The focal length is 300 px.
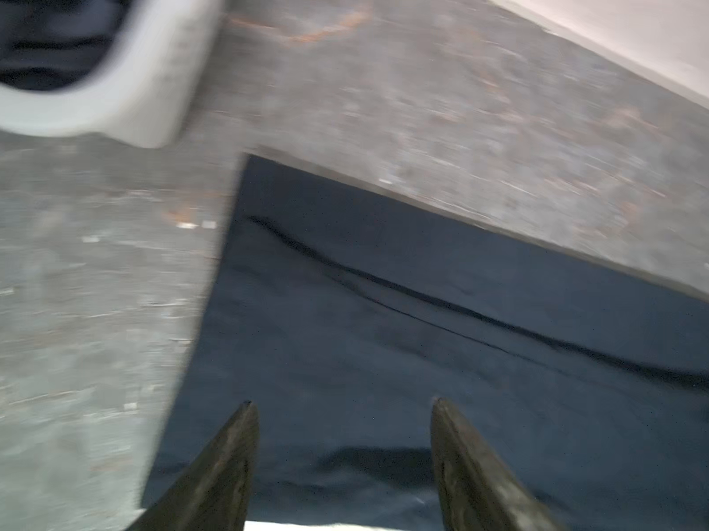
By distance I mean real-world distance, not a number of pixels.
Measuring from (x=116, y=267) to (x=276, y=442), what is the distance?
0.151m

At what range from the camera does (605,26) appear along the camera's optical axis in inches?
11.70

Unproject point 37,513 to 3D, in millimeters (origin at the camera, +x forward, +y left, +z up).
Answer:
(169, 184, -134)

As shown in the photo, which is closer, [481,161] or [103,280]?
[103,280]

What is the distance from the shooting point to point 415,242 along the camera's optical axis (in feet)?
0.772

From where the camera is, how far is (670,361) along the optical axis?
0.905ft

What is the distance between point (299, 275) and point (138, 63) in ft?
0.452

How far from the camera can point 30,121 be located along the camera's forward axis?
9.7cm

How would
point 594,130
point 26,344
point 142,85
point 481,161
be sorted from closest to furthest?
point 142,85, point 26,344, point 481,161, point 594,130

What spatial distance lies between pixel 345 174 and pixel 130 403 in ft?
0.671

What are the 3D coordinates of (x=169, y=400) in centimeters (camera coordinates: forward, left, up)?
(18.9, 11.9, -8.1)

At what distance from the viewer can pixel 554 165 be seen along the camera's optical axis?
0.273 metres

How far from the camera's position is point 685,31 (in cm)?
29.1

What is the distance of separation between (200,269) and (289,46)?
0.582 ft

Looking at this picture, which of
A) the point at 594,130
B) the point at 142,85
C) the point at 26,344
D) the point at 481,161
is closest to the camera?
the point at 142,85

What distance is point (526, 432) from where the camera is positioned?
0.238 metres

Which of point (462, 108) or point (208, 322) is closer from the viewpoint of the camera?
point (208, 322)

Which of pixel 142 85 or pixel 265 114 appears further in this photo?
pixel 265 114

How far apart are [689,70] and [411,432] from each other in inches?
17.51

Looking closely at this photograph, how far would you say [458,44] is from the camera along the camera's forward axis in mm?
265

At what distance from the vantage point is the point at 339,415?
20.9 cm

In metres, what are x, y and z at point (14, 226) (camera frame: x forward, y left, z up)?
(0.180, 0.215, 0.023)

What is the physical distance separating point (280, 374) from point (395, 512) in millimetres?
119
